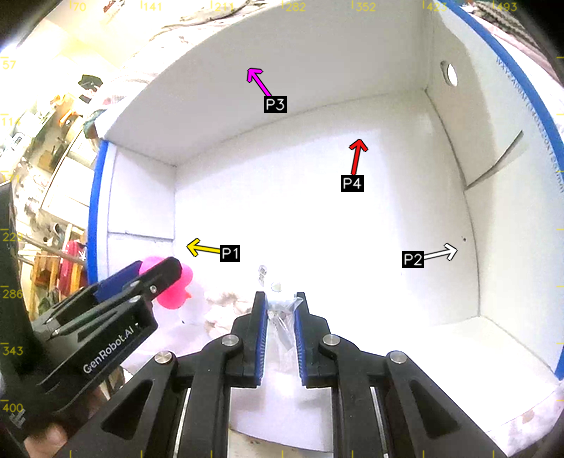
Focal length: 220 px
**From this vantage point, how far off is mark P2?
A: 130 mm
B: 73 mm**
A

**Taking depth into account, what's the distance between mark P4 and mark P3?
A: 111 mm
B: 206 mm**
A

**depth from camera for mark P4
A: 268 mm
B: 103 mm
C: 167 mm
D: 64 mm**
C

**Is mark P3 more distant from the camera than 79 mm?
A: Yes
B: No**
A

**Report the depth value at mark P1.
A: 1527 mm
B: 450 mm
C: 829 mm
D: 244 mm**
D

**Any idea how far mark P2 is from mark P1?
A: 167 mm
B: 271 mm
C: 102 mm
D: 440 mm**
B

